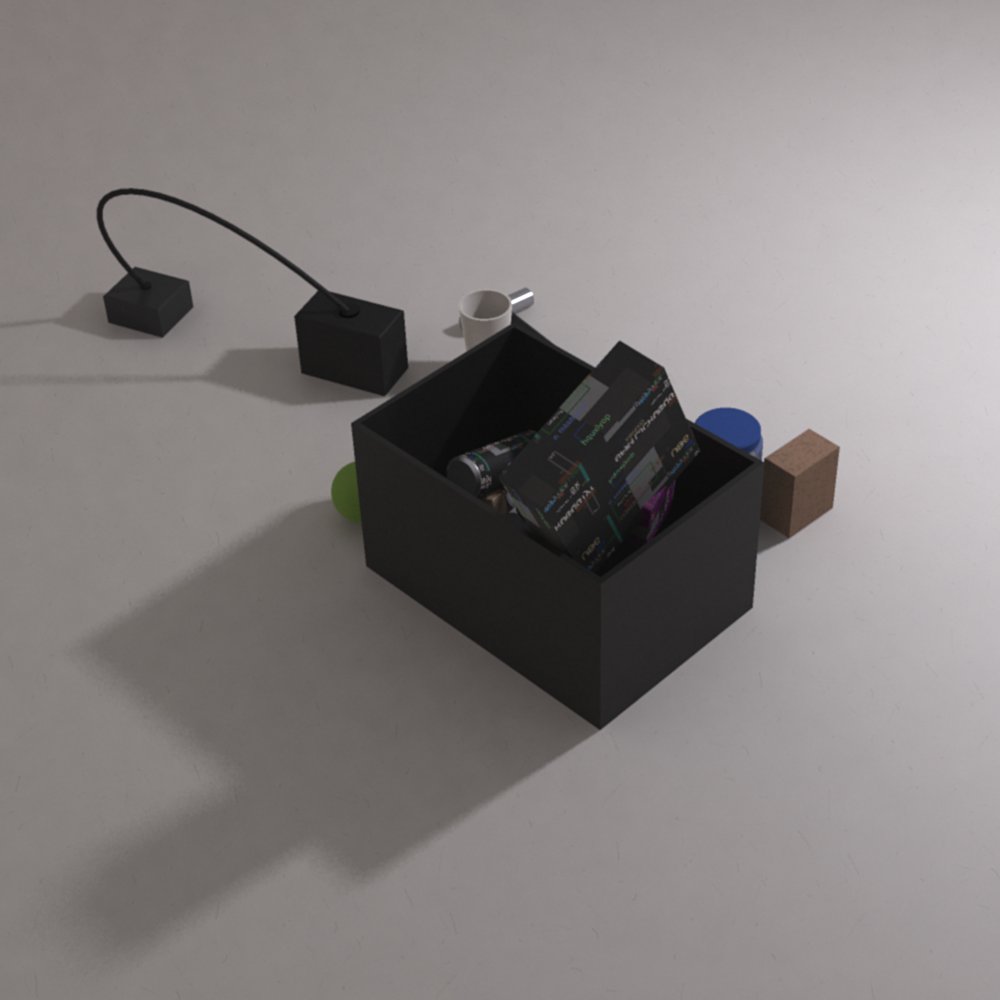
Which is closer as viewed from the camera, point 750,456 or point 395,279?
point 750,456

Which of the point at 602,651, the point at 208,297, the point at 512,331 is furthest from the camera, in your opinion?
the point at 208,297

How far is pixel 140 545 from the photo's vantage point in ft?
7.556

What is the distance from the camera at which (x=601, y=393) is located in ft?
6.265

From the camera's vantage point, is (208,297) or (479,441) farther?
(208,297)

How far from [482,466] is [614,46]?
1294 mm

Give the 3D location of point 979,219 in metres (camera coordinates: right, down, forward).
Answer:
(0.704, -0.412, 2.781)

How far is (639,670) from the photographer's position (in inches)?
81.01

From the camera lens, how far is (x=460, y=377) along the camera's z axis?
2214mm

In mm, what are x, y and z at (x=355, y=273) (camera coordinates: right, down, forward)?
(-208, -326, 2726)

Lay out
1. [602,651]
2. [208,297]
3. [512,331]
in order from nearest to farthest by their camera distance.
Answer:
[602,651]
[512,331]
[208,297]

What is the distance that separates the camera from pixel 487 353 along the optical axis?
7.318ft

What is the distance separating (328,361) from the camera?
2.511 m

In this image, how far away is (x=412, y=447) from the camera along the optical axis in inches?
86.97

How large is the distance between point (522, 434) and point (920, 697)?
0.551 meters

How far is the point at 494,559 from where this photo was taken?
2.038m

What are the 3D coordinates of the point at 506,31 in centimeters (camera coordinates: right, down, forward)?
(1.1, -80.7, 326.4)

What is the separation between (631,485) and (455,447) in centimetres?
35.5

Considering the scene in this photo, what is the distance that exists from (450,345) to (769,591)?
0.625m

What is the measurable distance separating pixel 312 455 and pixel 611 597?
0.619 meters

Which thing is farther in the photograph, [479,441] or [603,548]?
[479,441]

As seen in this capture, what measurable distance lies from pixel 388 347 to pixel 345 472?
253mm

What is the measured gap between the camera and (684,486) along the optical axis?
215.8 cm
